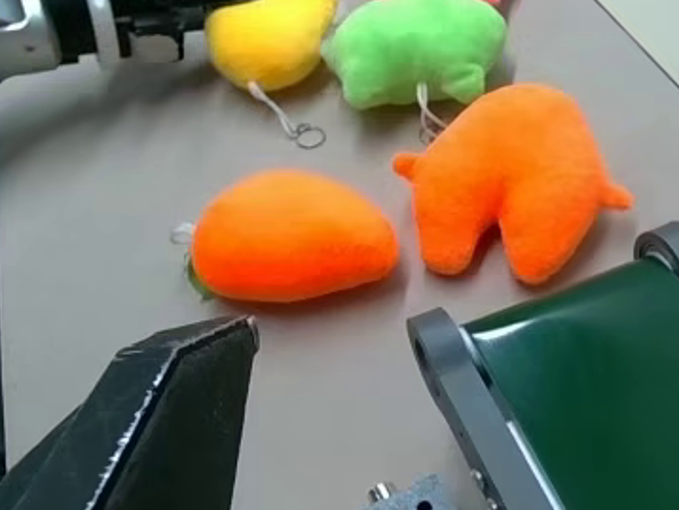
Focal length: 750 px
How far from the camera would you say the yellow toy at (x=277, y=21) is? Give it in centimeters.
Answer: 45.8 centimeters.
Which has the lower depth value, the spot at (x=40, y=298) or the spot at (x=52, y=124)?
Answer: The spot at (x=40, y=298).
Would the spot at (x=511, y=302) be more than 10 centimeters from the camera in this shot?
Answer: Yes.
